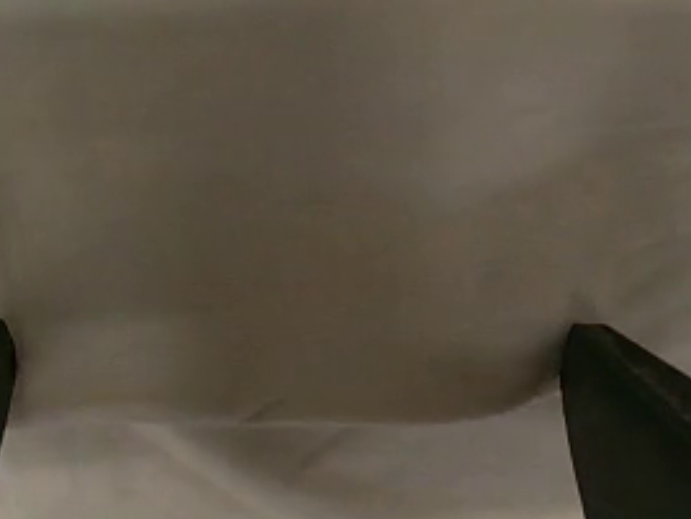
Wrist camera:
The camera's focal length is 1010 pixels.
nearer the camera? pixel (286, 461) or pixel (566, 276) pixel (566, 276)
Quick one: depth of pixel (8, 332)? No need to be exact. 6 inches
What's the camera's distance to pixel (394, 137)? No need to be exact. 5 inches
Tell me the distance from the viewpoint to pixel (317, 250). No need to be exact. 6 inches
